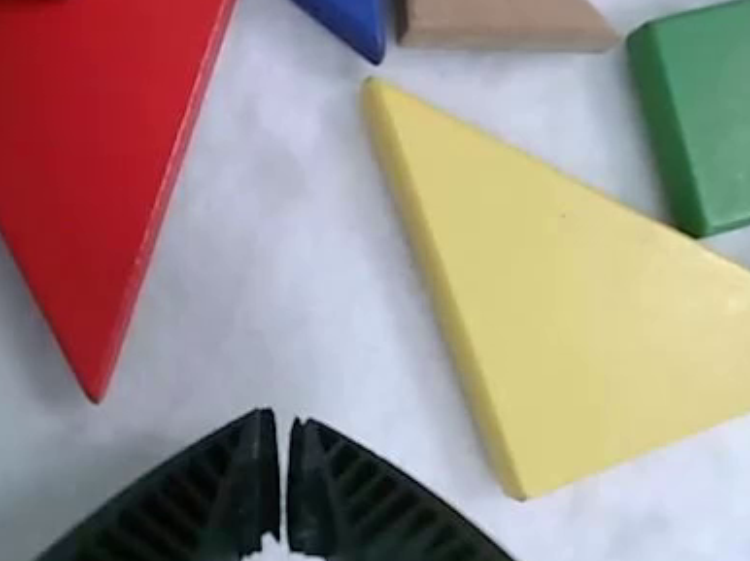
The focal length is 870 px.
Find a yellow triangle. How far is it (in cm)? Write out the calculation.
Pixel: (607, 340)
Edge pixels: (499, 472), (634, 212)
Size in the image = √((634 - 499)² + (472 - 212)²) = 293 px
Physical size ≈ 5.3 cm
Depth = focal length × physical size / size in the image = 870 × 5.3 / 293 = 15.7 cm
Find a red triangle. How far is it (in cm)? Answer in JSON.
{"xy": [67, 99], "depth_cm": 14.3}
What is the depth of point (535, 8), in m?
0.145
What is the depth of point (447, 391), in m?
0.161
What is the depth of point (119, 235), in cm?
14.3
